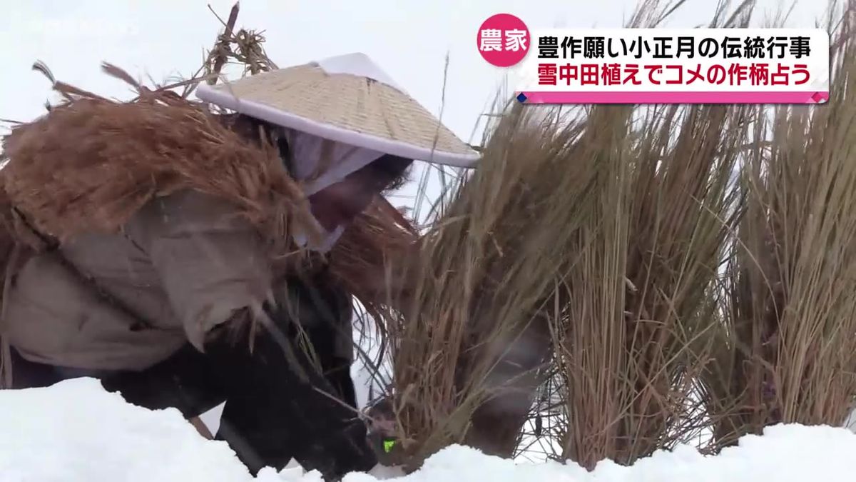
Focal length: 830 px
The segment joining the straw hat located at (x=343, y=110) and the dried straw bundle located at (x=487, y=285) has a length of 0.35 metres.
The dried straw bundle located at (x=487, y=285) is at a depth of 1.28 metres.
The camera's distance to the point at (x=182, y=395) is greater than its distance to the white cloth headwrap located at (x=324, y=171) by 0.27 metres.
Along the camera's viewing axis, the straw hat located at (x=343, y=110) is 1.27 metres out.
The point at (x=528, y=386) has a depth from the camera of 1.34 metres.
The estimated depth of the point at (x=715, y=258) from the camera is 1.33 metres.
